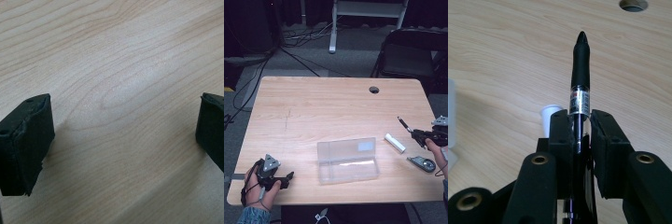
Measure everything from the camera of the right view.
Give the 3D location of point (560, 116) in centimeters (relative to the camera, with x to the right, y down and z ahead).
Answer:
(0.0, 0.2, 9.2)

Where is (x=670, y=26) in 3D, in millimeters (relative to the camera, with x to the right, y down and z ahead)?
(170, -132, 308)

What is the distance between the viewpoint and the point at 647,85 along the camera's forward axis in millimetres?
250

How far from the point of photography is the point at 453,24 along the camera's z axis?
36.3 cm

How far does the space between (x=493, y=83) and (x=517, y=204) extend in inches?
9.64

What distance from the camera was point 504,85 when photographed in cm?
27.1

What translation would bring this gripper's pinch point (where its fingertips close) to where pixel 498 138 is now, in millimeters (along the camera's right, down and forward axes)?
(-78, 23, 115)

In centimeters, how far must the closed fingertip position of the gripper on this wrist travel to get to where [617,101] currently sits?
14.2

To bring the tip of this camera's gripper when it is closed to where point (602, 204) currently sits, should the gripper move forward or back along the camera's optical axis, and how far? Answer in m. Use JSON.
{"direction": "forward", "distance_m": 0.068}

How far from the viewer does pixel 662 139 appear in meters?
0.209

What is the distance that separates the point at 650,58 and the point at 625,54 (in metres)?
0.033

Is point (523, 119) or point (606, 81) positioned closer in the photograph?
point (523, 119)

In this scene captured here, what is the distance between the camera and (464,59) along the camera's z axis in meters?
0.308

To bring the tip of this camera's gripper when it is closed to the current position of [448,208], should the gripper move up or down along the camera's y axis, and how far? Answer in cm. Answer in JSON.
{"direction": "down", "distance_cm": 1.9}

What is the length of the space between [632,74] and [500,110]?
6.83 inches

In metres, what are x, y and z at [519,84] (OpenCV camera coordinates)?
(-0.054, -0.036, 0.269)

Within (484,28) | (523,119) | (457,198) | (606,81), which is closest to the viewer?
(457,198)

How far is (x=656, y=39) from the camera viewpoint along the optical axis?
0.969 feet

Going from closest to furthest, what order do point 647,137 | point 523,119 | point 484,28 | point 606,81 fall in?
point 647,137, point 523,119, point 606,81, point 484,28

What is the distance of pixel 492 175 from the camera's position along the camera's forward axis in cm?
20.4

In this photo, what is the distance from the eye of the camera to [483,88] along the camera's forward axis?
0.891ft

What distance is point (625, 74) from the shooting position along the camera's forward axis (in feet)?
0.865

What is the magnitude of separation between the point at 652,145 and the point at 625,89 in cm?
7.7

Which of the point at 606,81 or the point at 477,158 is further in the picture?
the point at 606,81

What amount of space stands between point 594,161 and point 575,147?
0.034ft

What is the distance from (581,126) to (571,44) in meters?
0.239

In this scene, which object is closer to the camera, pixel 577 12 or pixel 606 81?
pixel 606 81
